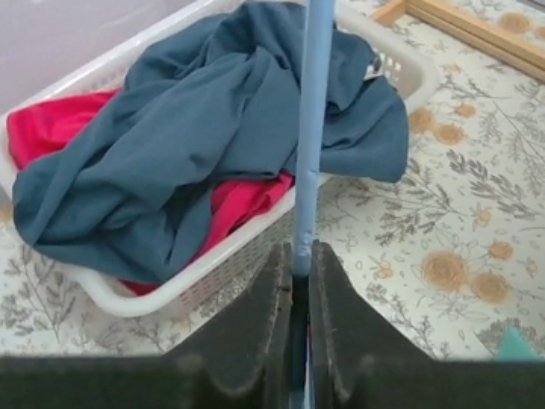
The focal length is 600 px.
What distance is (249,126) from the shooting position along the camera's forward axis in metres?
0.43

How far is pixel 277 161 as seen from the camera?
43.4cm

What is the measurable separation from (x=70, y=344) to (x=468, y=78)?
1.600ft

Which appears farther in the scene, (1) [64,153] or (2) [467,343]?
(2) [467,343]

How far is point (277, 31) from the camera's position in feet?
1.54

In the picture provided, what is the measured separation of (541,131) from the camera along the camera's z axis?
23.33 inches

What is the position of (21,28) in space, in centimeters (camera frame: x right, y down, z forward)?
(-24.3, -17.2, 58.2)

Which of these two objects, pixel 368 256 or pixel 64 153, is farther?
pixel 368 256

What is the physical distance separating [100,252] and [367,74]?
9.86 inches

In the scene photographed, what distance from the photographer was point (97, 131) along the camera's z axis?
17.85 inches

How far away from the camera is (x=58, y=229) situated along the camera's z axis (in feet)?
1.41

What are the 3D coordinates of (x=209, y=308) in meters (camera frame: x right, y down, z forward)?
(-0.054, 0.090, 0.529)

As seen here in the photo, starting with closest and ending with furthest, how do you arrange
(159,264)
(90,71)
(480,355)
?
(159,264), (480,355), (90,71)

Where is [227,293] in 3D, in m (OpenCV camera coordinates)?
(-0.039, 0.078, 0.536)

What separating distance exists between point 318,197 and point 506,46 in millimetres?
288

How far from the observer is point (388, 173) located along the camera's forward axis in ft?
1.47

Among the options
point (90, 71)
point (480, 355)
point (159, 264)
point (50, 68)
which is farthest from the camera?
point (50, 68)

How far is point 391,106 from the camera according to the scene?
1.508 ft

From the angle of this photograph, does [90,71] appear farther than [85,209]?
Yes

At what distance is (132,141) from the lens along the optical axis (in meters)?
0.42

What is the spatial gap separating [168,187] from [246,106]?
8.7 centimetres

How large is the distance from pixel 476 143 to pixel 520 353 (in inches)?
9.68

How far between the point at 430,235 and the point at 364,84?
0.16 m
